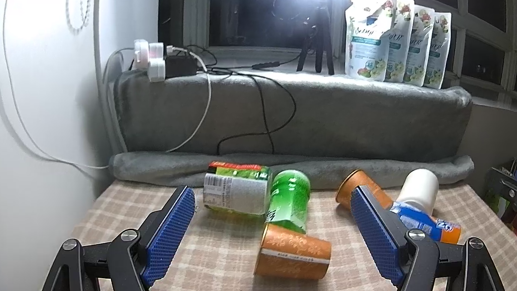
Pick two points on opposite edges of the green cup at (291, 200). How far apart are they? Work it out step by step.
Actual size ~ 5.5 cm
Edge pixels: (270, 196), (307, 203)
Size in pixels = sqrt((307 - 270)**2 + (203 - 196)**2) = 38 px
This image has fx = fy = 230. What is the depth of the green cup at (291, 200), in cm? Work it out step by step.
Depth = focal length * actual size / size in pixels = 230 * 5.5 / 38 = 33.3 cm
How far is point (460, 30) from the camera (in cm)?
101.1
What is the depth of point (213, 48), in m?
1.11
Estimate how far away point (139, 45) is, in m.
0.35
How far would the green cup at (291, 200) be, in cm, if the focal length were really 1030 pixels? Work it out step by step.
Depth = focal length * actual size / size in pixels = 1030 * 5.5 / 38 = 149.1 cm
